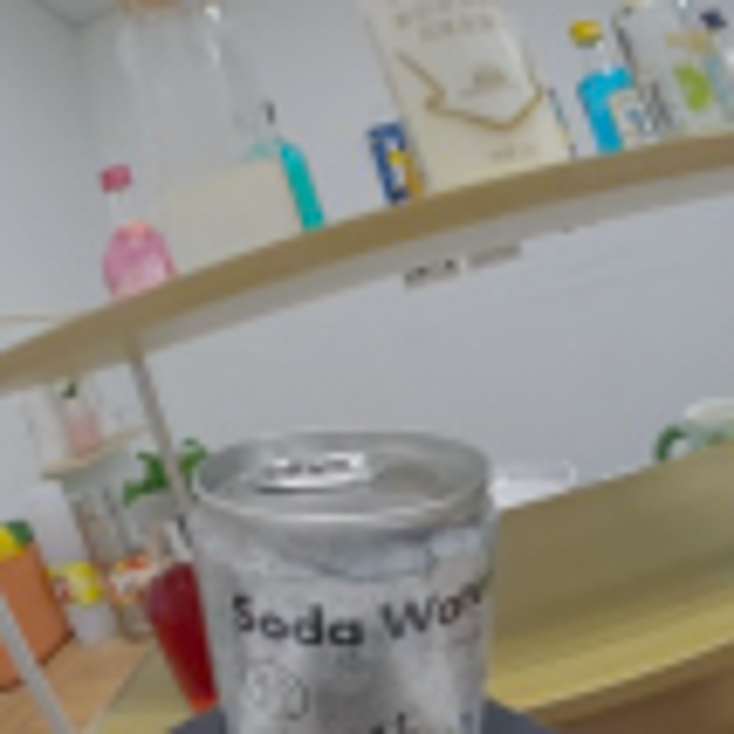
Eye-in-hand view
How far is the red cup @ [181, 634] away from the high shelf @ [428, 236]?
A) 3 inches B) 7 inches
B)
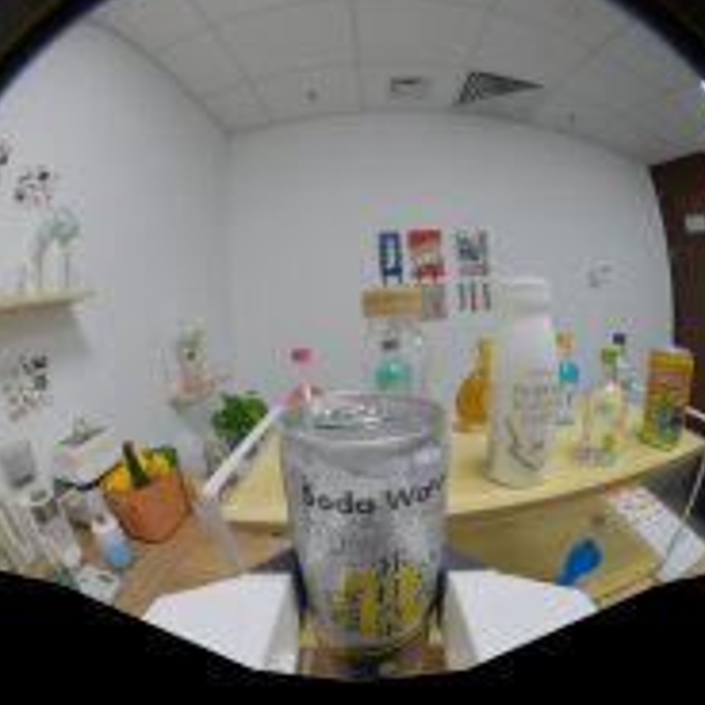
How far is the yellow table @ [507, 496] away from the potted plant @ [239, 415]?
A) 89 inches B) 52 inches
B)
